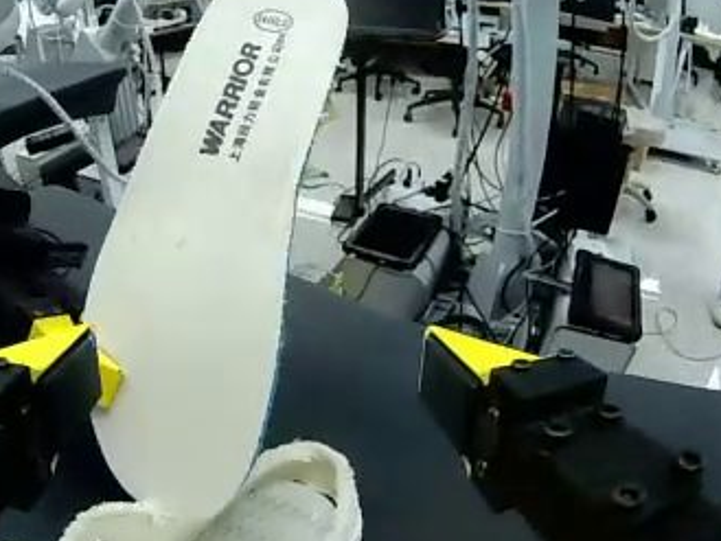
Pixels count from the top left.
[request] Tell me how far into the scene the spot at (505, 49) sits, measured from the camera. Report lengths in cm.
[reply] 128.6
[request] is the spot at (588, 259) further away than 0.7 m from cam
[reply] Yes.
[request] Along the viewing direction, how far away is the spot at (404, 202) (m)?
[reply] 1.352
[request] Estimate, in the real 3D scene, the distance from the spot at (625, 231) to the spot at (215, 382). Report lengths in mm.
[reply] 2137
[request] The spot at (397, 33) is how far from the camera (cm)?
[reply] 142.1
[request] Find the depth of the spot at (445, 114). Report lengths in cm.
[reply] 297.8
